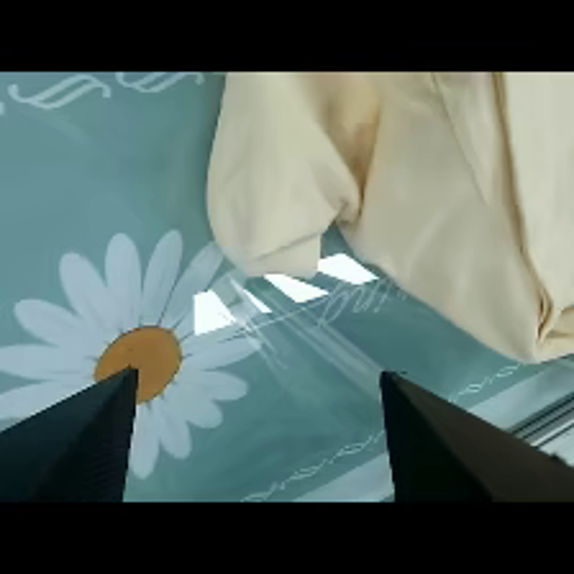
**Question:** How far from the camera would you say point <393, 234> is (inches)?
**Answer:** about 10.6 inches

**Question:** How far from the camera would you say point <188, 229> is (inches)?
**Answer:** about 9.5 inches

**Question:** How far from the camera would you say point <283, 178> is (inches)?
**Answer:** about 9.2 inches

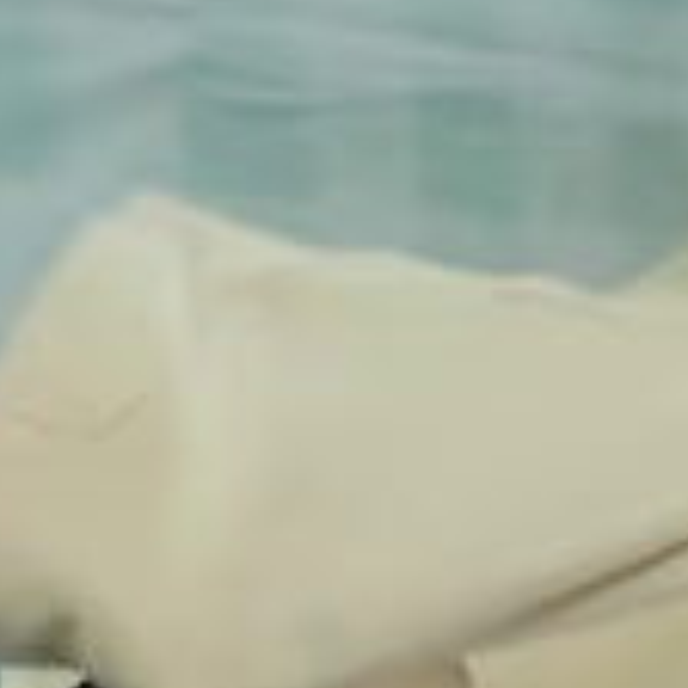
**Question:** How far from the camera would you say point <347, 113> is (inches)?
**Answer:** about 16.7 inches

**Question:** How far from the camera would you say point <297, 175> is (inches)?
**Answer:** about 16.2 inches

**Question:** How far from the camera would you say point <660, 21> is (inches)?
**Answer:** about 19.7 inches

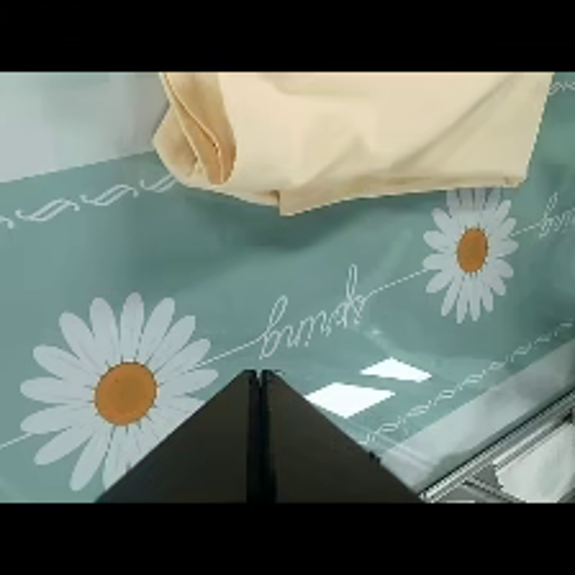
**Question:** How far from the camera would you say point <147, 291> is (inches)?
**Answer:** about 14.0 inches

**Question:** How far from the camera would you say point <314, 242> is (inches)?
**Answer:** about 16.4 inches

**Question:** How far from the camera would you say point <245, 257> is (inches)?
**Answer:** about 15.3 inches

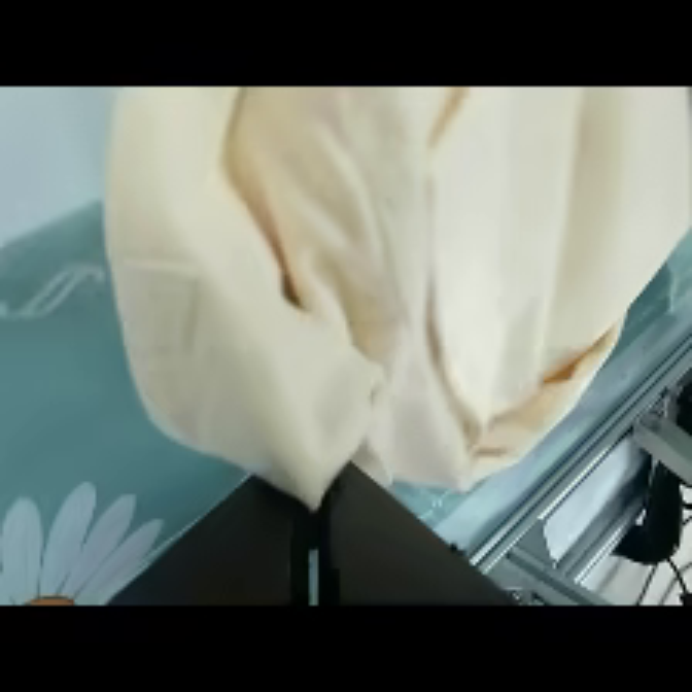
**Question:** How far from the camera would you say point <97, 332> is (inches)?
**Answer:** about 9.0 inches

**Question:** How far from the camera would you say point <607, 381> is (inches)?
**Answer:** about 20.7 inches

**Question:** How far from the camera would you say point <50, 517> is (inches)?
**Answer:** about 9.7 inches

